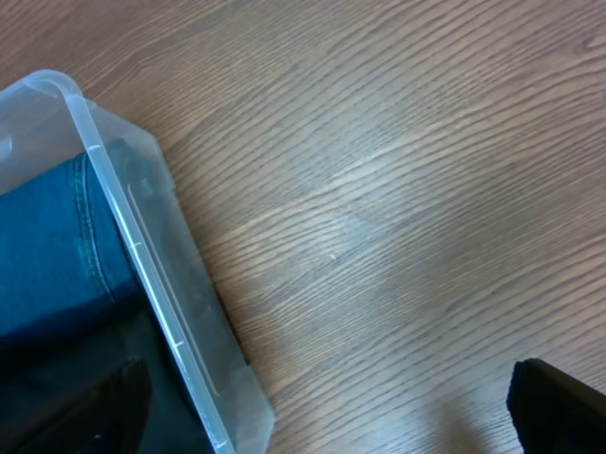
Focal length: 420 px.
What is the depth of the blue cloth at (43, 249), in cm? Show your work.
True size ~ 14.4 cm
Endpoints: (17, 188), (77, 327)
Apparent size = sqrt((77 - 17)**2 + (327 - 188)**2) = 151 px
Depth = focal length * true size / apparent size = 420 * 14.4 / 151 = 40.1 cm
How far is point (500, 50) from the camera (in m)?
0.39
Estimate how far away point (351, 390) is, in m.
0.42
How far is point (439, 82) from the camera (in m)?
0.40
